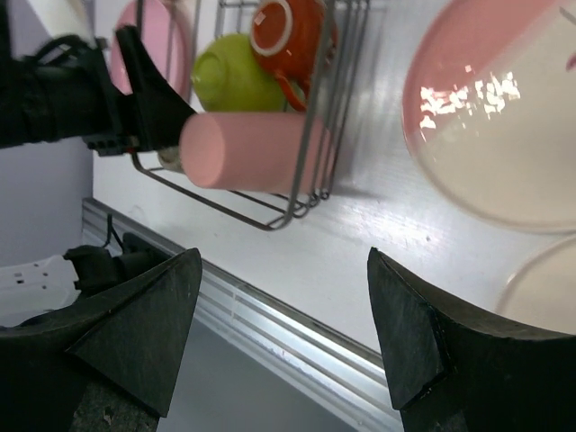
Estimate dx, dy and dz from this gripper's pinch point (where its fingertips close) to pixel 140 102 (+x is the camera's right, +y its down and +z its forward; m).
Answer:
(-0.122, -0.111, 0.142)

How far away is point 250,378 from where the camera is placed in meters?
0.505

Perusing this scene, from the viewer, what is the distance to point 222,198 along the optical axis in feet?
1.657

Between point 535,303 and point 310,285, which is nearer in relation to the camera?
point 535,303

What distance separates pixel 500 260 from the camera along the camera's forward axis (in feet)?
0.978

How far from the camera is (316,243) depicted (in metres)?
0.415

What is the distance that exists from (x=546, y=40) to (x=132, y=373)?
1.096ft

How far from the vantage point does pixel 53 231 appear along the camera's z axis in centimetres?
75.4

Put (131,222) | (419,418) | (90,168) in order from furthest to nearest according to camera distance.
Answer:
(90,168)
(131,222)
(419,418)

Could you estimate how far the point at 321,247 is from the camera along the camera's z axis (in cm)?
41.0

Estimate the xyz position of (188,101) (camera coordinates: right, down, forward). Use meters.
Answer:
(-0.160, -0.170, 0.530)

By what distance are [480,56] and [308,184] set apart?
182 millimetres

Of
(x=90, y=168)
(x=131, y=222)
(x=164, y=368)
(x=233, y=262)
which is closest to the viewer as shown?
(x=164, y=368)

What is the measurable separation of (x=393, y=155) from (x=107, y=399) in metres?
0.317

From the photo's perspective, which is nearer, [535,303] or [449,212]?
[535,303]

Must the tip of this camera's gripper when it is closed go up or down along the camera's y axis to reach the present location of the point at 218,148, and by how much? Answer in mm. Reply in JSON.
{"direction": "up", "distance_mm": 69}

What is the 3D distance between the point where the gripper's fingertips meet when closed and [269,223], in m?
0.301

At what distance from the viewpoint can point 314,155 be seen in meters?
0.340

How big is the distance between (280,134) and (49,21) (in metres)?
0.202

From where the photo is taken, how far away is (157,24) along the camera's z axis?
54.0 centimetres

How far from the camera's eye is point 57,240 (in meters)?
0.766

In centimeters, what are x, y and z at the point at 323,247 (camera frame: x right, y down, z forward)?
(3.3, 3.9, 40.9)

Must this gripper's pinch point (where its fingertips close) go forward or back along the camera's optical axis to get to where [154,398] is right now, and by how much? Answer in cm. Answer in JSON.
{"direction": "back", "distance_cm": 4.7}

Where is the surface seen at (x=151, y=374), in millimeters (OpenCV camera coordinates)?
(-41, 46, 101)

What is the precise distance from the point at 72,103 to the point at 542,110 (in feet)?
1.193

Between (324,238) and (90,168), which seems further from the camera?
(90,168)

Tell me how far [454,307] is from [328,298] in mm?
335
